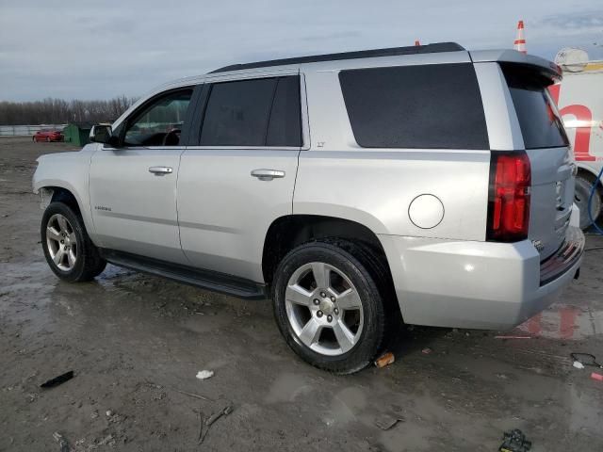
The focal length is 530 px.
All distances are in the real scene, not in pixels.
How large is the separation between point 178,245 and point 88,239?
1.44 metres

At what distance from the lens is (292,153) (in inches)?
136

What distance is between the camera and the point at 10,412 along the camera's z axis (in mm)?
2955

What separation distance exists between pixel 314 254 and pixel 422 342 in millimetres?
1228

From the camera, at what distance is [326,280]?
3357 millimetres

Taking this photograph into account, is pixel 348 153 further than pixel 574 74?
No

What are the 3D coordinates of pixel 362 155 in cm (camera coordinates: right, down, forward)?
(36, -42, 315)

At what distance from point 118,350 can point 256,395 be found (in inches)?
47.8

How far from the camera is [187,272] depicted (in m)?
4.29

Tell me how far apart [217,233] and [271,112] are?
949 mm

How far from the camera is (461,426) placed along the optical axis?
2838 millimetres

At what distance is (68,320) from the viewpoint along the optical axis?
4.35 metres

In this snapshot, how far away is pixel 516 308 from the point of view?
111 inches

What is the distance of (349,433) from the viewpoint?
9.08ft

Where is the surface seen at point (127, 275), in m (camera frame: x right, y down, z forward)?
(-1.87, 0.53, 5.70)

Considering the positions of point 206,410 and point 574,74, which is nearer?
point 206,410

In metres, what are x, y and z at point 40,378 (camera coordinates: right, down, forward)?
(-1.66, 0.97, 3.36)

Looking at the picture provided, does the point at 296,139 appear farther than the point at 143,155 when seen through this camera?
No

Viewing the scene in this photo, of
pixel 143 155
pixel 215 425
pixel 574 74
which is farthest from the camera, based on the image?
pixel 574 74

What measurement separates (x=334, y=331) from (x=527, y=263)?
1242mm

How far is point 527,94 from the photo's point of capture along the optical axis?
3.15m

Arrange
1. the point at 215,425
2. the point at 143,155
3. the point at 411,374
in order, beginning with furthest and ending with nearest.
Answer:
the point at 143,155, the point at 411,374, the point at 215,425

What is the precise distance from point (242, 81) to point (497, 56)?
1838 millimetres
